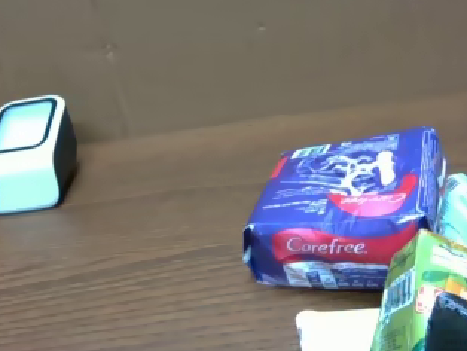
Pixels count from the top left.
From this photo, how wide is the purple Carefree pack?
about 119 millimetres

